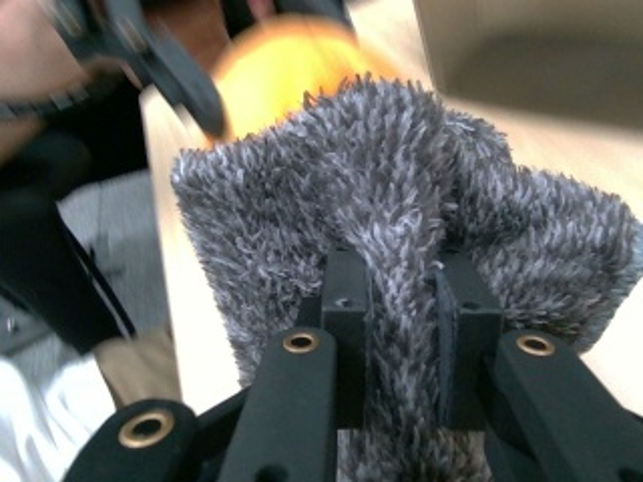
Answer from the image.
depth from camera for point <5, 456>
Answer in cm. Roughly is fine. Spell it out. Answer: twenty-eight centimetres
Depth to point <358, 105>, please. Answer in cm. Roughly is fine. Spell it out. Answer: nine centimetres
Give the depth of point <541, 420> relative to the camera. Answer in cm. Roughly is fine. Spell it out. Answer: five centimetres
